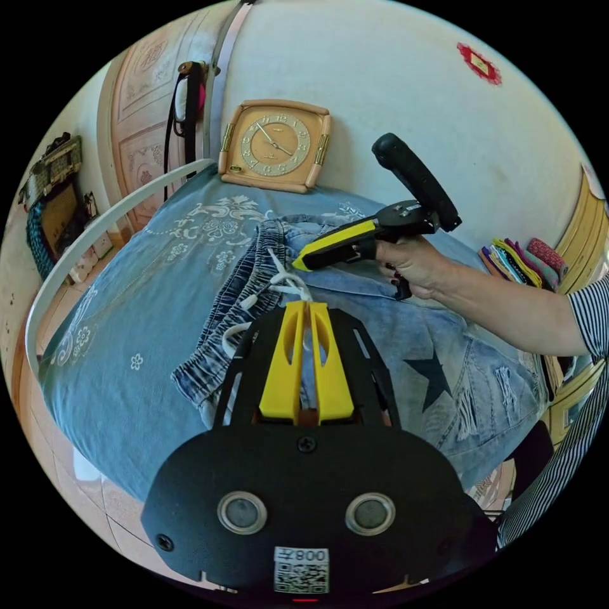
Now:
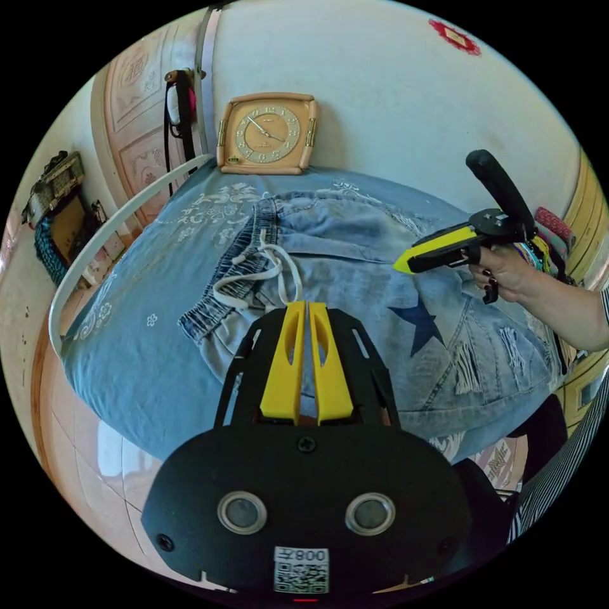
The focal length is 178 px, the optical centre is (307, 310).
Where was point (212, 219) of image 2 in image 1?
[209, 237]
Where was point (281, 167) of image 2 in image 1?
[287, 183]
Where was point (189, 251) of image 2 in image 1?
[180, 275]
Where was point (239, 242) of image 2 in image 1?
[241, 272]
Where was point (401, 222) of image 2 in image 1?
hidden
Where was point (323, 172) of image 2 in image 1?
[329, 193]
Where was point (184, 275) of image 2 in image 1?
[175, 307]
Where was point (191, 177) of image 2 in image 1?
[189, 182]
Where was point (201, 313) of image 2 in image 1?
[200, 368]
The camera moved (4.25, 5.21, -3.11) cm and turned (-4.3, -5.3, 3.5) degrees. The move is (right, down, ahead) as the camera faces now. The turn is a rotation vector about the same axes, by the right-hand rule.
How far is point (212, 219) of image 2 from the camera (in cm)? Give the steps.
In image 1: (209, 237)
Lens distortion: too large to triangulate
Estimated depth ≈ 36.2 cm
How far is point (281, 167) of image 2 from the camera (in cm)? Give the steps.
In image 1: (287, 183)
Lens distortion: too large to triangulate
Estimated depth ≈ 52.4 cm
